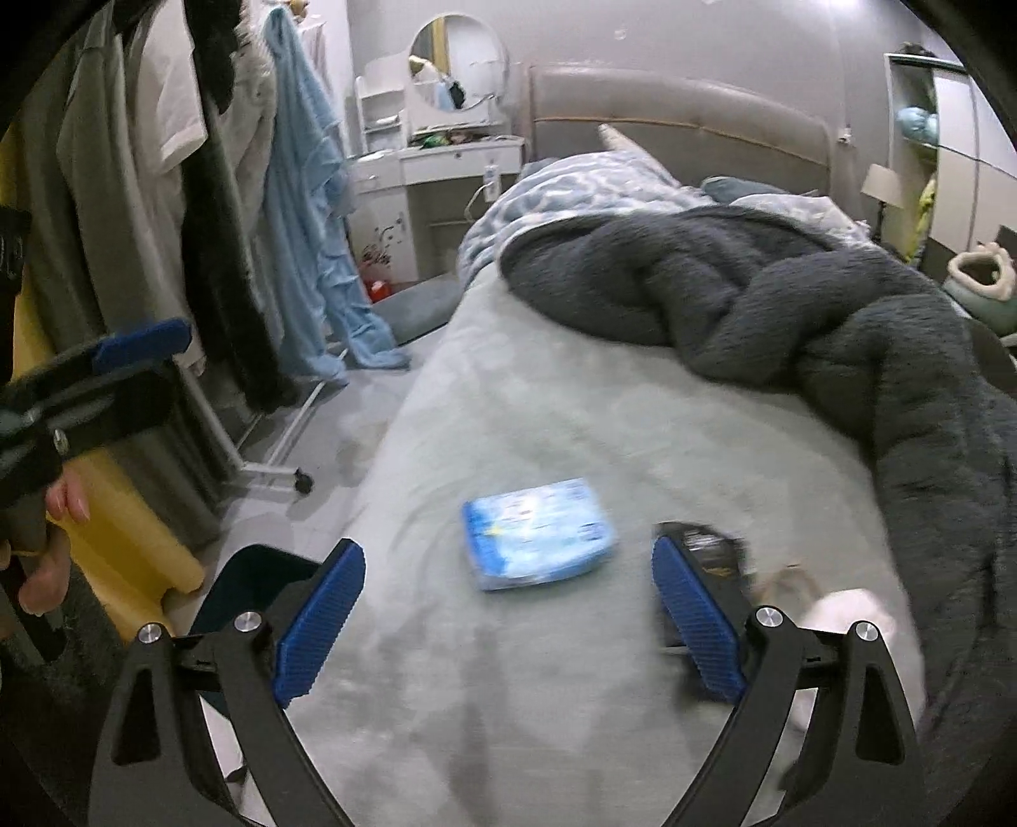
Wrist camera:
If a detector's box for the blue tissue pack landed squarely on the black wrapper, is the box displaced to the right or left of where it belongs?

right

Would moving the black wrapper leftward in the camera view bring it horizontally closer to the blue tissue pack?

yes

